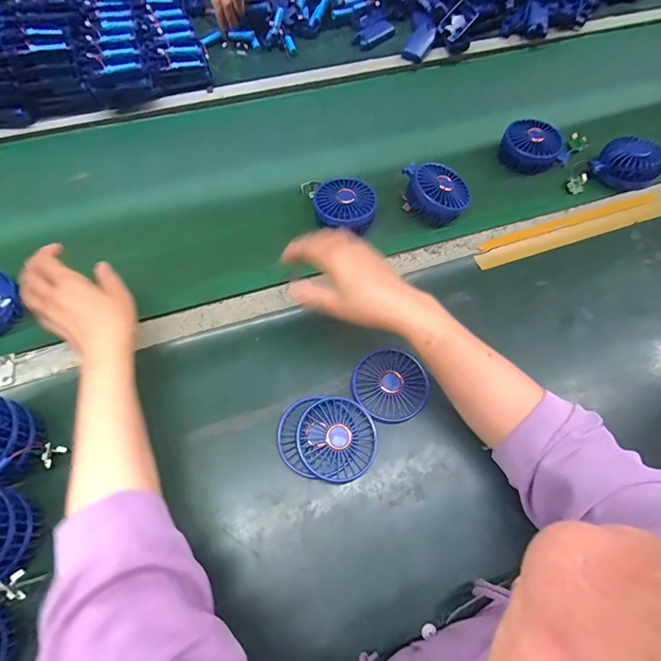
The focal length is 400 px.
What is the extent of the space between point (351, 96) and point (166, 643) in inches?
31.21

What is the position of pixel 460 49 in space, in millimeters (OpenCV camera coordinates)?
(228, -494, 699)

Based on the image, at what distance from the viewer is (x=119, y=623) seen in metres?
0.246

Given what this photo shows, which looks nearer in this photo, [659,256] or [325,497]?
[325,497]

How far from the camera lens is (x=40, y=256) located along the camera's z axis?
0.406 meters

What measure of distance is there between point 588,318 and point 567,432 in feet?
0.777

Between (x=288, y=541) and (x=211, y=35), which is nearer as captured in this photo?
(x=288, y=541)

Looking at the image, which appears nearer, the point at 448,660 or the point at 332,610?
the point at 448,660

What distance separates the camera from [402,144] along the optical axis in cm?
73.9

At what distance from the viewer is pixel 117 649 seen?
0.233 m

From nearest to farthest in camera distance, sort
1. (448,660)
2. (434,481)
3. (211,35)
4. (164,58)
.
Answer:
1. (448,660)
2. (434,481)
3. (164,58)
4. (211,35)

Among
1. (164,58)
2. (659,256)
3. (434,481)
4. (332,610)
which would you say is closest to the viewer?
(332,610)

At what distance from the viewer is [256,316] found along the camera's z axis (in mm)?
498

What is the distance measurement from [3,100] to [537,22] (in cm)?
89.0

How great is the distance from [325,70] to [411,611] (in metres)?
0.820

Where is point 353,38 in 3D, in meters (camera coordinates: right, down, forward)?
(0.043, -0.533, 0.723)

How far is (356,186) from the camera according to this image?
0.555 m

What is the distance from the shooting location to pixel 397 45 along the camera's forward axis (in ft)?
2.304

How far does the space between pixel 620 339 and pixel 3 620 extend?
72.5 centimetres

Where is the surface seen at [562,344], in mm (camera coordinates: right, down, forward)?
(324, 19, 554)

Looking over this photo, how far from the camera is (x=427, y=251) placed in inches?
21.52

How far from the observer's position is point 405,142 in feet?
2.406

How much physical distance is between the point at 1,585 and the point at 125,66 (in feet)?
2.278
